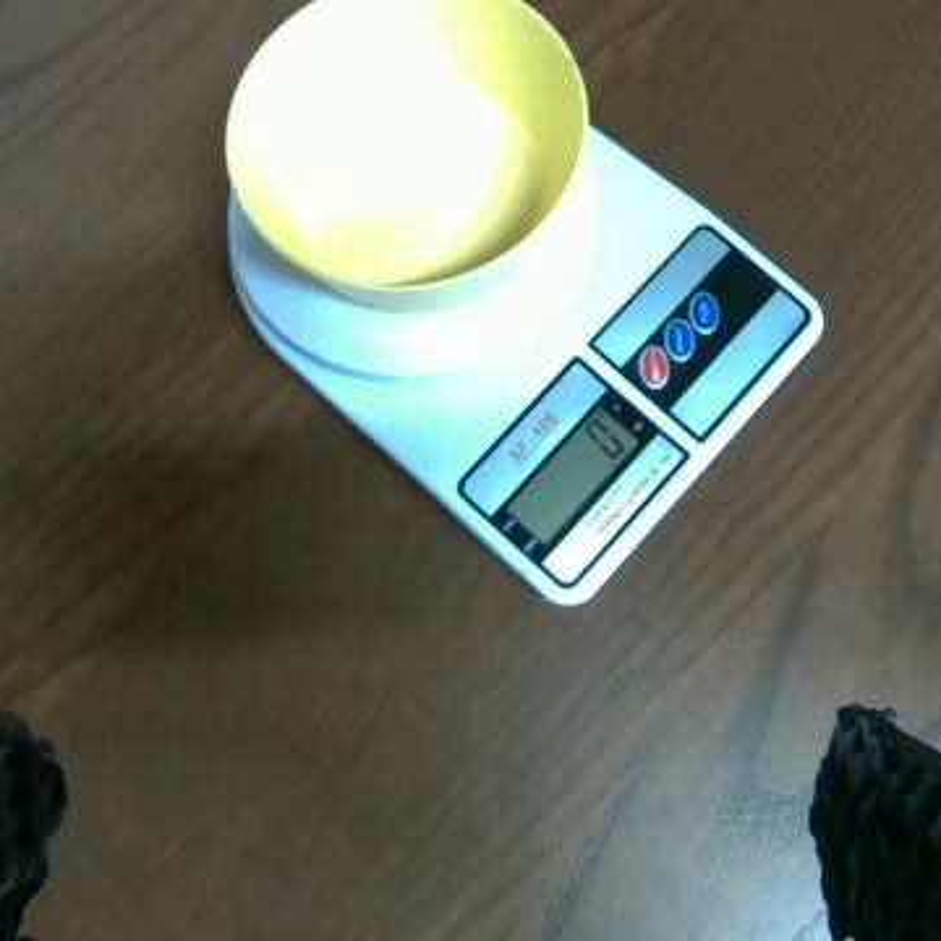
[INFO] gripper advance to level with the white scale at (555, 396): 0.22m.
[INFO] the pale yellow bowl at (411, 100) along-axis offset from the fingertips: 0.28m.
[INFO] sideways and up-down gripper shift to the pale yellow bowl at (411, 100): Left by 0.01m, up by 0.06m.
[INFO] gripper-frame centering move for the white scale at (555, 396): Right by 0.04m, down by 0.04m.
